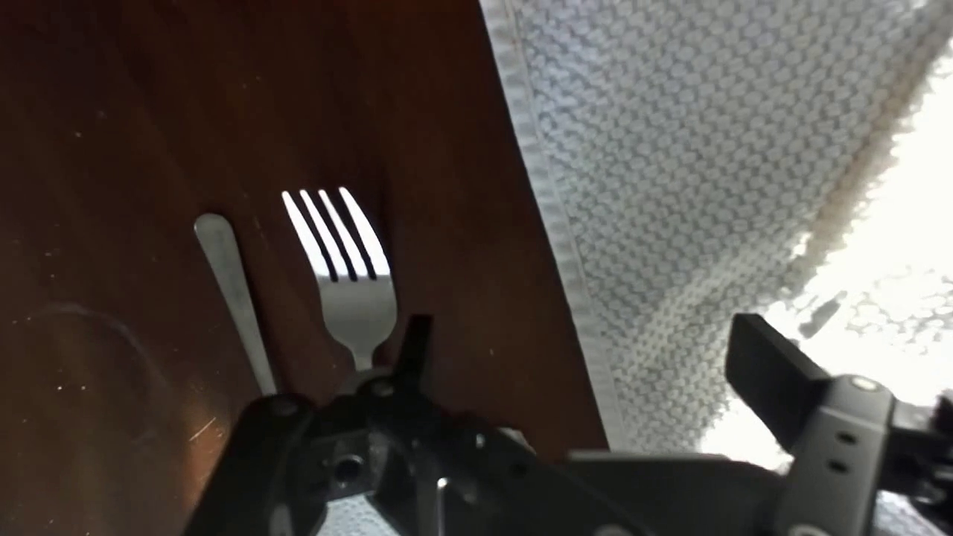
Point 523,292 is 0.00 meters above the table.
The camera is 0.17 meters above the table.
